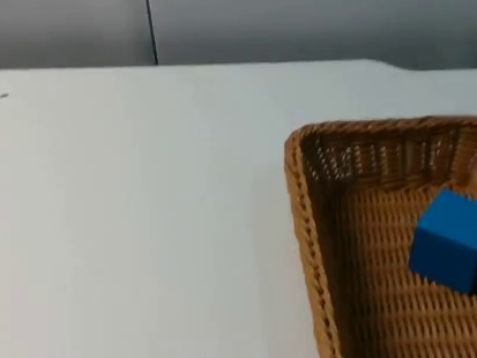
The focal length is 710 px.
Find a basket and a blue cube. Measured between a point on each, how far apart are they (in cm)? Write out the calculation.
Basket: at (314, 251), depth ≈ 50.0 cm
Blue cube: at (454, 240), depth ≈ 50.8 cm
Difference in the image plane ≈ 10.1 cm
Depth difference = 50.8 − 50.0 = 0.8 cm
Distance = √(difference in the image plane² + depth difference²) = √(10.1² + 0.8²) = 10.1 cm
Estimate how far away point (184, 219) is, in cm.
61.9
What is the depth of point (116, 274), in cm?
57.1
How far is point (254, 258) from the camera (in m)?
0.583
